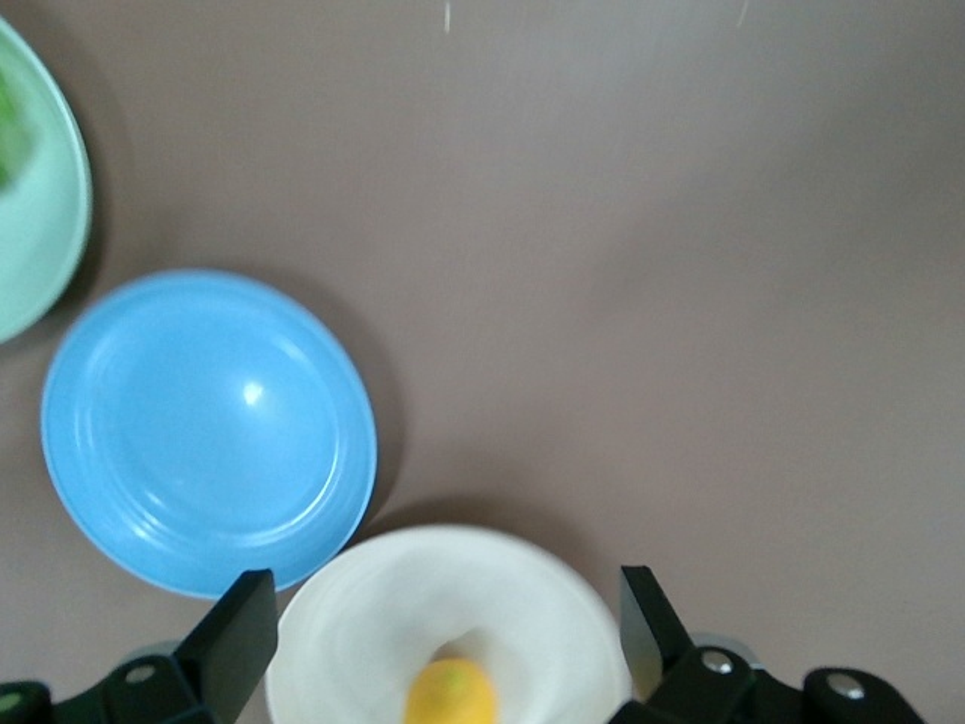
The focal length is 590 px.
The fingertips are 0.193 m off the table.
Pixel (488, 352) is 0.000 m above the table.
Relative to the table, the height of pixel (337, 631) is 0.017 m.
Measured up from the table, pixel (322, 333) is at 0.015 m.
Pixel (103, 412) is 0.018 m above the table.
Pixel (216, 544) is 0.017 m above the table.
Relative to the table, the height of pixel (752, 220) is 0.000 m.
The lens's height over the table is 0.341 m.
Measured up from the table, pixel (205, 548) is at 0.019 m.
